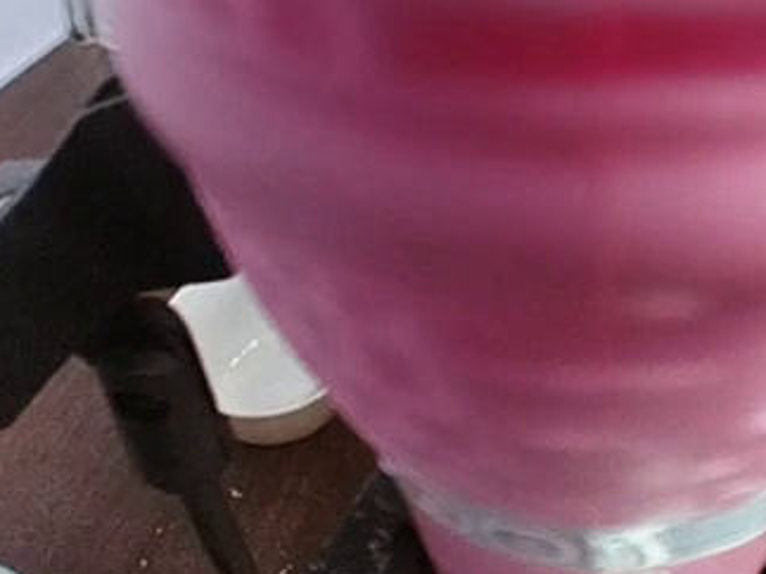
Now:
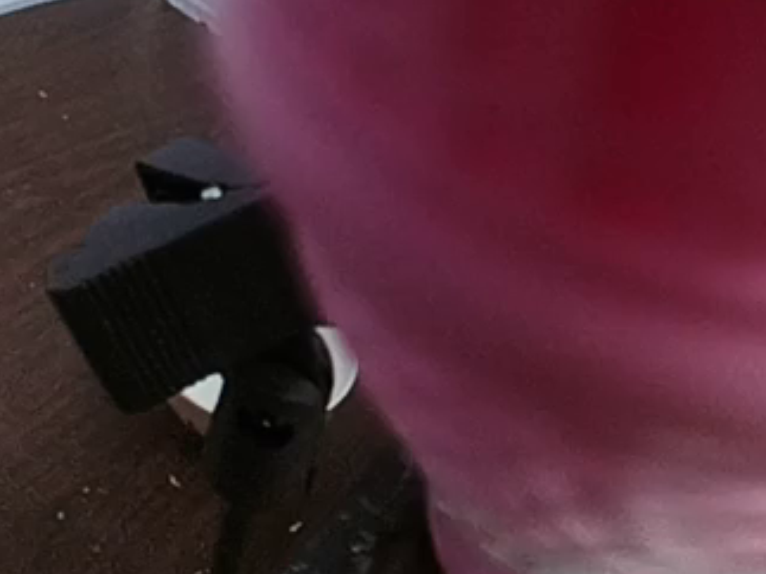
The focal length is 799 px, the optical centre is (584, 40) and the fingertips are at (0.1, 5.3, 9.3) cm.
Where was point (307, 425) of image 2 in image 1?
[181, 396]
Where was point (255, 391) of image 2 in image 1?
[112, 375]
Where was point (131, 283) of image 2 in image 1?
out of view
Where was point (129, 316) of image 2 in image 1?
out of view
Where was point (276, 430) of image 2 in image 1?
[154, 408]
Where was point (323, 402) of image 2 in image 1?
[201, 372]
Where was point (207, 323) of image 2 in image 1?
[33, 322]
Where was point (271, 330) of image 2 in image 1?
[98, 311]
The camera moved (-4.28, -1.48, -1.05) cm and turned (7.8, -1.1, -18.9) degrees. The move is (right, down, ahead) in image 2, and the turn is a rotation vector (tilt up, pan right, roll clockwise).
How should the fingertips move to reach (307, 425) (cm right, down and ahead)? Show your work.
Match in image 1: (181, 396)
Lens distortion: too large to triangulate
Depth ≈ 13.0 cm
Right of the camera ≈ -5.1 cm
Down from the camera ≈ 7.1 cm
From the fingertips = (right, down, depth) - fingertips = (-5.1, 7.1, 13.0) - (0.1, 5.3, 9.3) = (-5.2, 1.8, 3.7) cm
Between the fingers? no
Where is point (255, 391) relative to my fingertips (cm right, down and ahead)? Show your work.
Match in image 1: (112, 375)
Lens distortion: too large to triangulate
Depth ≈ 12.5 cm
Right of the camera ≈ -5.9 cm
Down from the camera ≈ 6.2 cm
From the fingertips = (right, down, depth) - fingertips = (-5.9, 6.2, 12.5) - (0.1, 5.3, 9.3) = (-6.0, 0.9, 3.2) cm
Between the fingers? no
